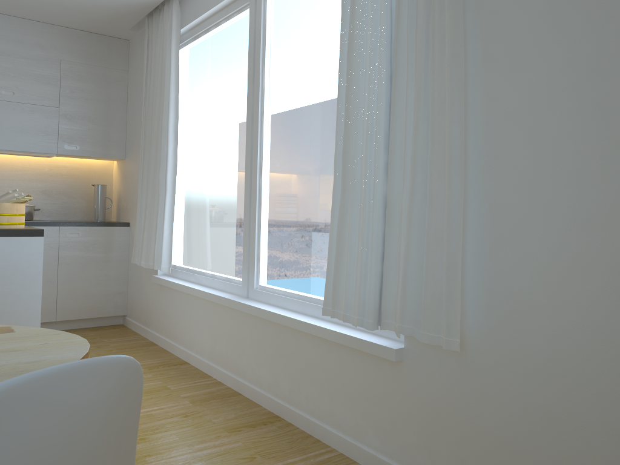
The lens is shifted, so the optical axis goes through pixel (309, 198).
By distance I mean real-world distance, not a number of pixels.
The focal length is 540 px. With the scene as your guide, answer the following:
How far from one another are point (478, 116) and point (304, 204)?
3.98ft

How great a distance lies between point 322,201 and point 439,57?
104 cm

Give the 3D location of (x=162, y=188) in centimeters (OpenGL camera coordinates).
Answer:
(-113, 8, -409)

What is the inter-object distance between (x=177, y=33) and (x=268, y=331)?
2432mm

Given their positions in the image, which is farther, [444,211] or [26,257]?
[26,257]

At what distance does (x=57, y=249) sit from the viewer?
4596mm

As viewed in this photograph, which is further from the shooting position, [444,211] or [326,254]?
[326,254]

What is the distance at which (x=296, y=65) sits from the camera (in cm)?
298

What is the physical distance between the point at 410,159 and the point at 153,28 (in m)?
3.20

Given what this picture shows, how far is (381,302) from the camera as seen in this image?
210 centimetres

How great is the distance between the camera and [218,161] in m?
3.72

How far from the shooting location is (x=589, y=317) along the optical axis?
1.55 meters

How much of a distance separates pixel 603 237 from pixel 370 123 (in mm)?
970

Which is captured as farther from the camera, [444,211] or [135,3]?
[135,3]

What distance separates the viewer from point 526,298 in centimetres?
171

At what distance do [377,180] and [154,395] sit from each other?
6.37 feet

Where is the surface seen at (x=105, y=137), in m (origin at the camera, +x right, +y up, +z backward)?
(-1.92, 0.57, -5.03)

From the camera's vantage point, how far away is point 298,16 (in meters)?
2.99

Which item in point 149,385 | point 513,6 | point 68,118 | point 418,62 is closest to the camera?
point 513,6

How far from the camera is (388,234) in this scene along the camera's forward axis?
82.8 inches

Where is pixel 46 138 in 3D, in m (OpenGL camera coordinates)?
(-2.33, 0.53, -4.73)

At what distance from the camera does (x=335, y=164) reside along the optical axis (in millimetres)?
2389

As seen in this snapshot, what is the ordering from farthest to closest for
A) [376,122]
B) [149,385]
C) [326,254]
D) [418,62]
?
[149,385]
[326,254]
[376,122]
[418,62]
